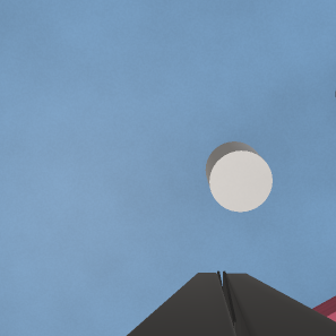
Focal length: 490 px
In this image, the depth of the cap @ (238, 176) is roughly seventeen centimetres.
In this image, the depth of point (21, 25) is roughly seventeen centimetres.
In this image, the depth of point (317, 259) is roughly nineteen centimetres.
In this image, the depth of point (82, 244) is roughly nineteen centimetres.
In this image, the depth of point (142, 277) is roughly nineteen centimetres.
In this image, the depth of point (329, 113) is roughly eighteen centimetres.
